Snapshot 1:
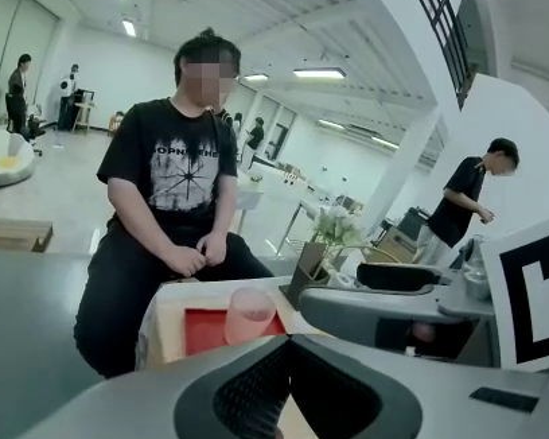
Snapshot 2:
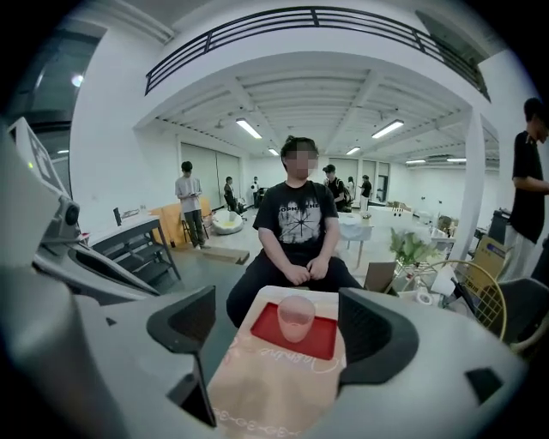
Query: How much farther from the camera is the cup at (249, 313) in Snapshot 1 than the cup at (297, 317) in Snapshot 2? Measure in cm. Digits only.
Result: 8.0
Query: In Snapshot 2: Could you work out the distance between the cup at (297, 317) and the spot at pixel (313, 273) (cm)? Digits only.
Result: 33.7
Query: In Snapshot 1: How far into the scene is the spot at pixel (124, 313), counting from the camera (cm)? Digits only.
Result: 39.4
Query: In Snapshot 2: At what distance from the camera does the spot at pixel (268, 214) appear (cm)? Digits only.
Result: 73.0
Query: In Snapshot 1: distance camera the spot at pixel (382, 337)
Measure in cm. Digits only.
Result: 9.8
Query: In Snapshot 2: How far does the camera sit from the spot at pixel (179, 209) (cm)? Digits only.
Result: 246.0
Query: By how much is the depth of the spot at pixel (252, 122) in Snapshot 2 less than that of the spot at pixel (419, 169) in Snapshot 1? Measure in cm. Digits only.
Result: 103.7
